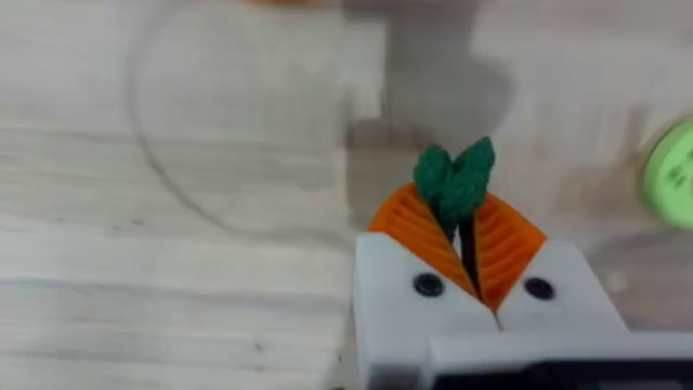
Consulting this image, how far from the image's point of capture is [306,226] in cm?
33.8

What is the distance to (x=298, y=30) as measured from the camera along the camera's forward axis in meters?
0.29

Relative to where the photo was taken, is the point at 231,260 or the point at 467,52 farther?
the point at 231,260

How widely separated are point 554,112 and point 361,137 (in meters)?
0.15

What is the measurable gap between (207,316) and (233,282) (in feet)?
0.14

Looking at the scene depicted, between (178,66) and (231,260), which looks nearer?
(178,66)

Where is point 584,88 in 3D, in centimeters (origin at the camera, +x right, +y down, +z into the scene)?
(18.4, -8.5, 30.2)

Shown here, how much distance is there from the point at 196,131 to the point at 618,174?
34.4cm

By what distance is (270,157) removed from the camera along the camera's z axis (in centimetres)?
32.1

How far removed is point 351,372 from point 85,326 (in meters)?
0.25

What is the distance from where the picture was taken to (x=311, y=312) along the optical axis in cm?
36.1

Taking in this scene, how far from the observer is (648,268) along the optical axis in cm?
34.5

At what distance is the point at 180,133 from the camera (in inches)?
12.40

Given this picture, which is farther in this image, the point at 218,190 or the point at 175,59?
the point at 218,190

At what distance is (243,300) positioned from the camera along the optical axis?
35.8 centimetres

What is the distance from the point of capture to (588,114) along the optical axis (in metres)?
0.31

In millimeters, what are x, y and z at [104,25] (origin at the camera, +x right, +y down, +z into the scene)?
(-176, -128, 291)

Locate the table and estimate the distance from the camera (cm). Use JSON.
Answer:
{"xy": [161, 271], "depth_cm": 35.0}
